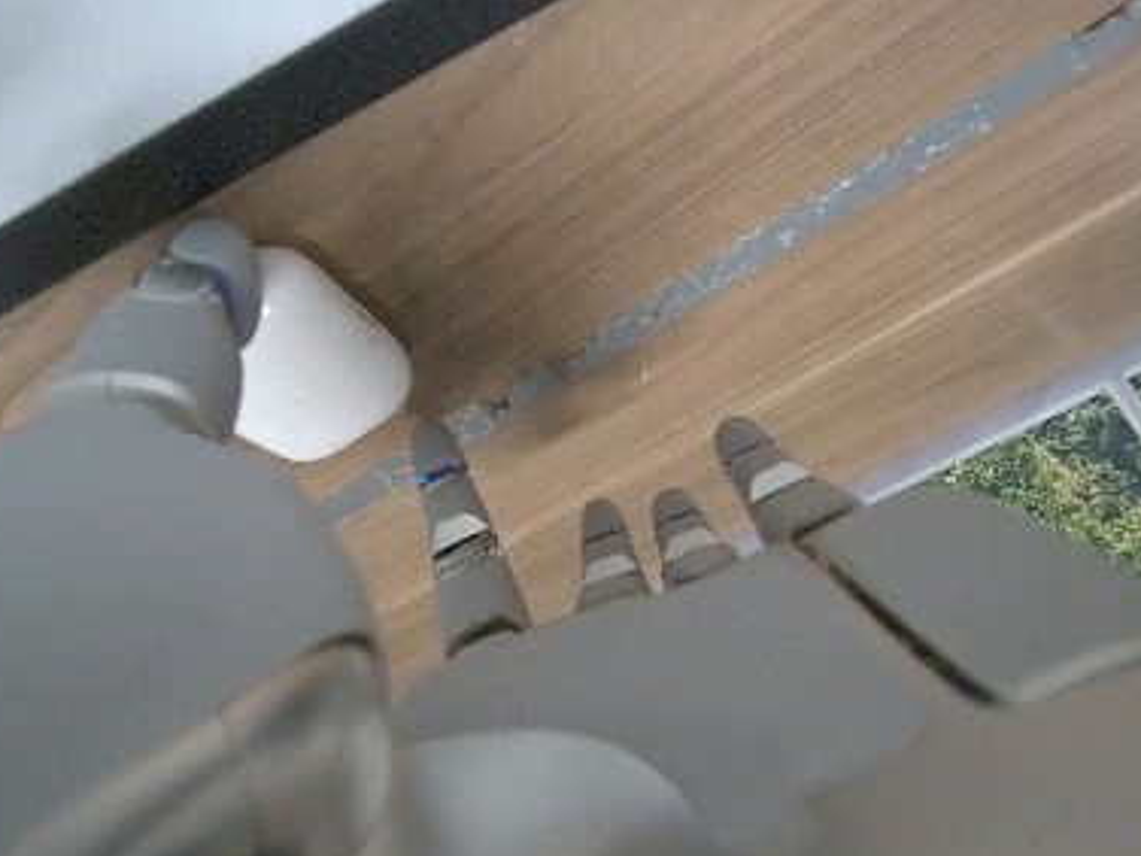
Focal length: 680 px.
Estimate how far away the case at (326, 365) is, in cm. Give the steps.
Physical size ≈ 4.4 cm
Edges: (309, 460), (341, 287)
Size in pixels = √((341 - 309)² + (460 - 287)²) = 176 px
Distance from the camera = focal length · physical size / size in pixels = 680 · 4.4 / 176 = 17.0 cm
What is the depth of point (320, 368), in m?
0.158
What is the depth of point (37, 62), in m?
0.102
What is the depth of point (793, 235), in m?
0.206
